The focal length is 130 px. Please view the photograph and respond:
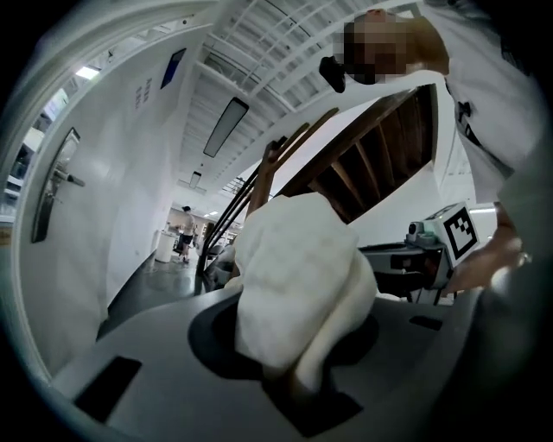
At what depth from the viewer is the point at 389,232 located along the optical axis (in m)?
1.428

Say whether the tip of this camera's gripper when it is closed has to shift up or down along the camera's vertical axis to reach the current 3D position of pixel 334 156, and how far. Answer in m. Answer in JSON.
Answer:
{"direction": "up", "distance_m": 0.559}

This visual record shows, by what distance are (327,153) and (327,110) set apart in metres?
0.506

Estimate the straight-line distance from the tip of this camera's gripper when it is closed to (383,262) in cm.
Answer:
13.7

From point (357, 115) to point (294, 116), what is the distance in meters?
0.634

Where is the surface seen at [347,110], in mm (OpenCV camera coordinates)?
(656, -1039, 936)

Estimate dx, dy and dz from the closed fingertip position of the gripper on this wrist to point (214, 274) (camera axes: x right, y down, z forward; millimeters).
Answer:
(-820, 659, 1372)

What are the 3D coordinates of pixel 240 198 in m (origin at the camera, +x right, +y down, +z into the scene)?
(-0.560, -0.308, 1.860)

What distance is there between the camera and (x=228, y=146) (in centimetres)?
207.9

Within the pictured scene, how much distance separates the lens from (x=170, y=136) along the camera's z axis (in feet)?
4.128

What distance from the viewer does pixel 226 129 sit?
52.49 inches

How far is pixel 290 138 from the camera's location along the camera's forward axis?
1355 mm

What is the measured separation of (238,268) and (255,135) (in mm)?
1865

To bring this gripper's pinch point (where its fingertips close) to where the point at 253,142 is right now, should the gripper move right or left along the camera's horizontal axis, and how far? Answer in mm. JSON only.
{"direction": "left", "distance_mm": 411}

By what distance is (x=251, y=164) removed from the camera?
85.60 inches

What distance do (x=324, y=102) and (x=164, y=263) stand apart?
4157 millimetres

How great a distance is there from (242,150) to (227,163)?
0.626 meters

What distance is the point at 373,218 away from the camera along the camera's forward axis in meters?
1.622

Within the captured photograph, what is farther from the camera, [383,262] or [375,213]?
[375,213]

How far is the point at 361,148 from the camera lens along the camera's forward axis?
98.9 cm

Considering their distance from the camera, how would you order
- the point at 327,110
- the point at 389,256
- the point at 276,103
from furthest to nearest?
the point at 276,103, the point at 327,110, the point at 389,256

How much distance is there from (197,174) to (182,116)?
4.837ft

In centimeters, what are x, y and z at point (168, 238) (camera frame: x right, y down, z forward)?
(-272.1, 49.1, 265.4)

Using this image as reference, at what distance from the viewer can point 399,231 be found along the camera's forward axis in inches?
52.52

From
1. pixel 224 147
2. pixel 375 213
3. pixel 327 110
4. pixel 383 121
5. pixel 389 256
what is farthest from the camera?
pixel 224 147

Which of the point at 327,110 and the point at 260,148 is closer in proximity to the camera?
the point at 327,110

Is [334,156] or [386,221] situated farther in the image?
[386,221]
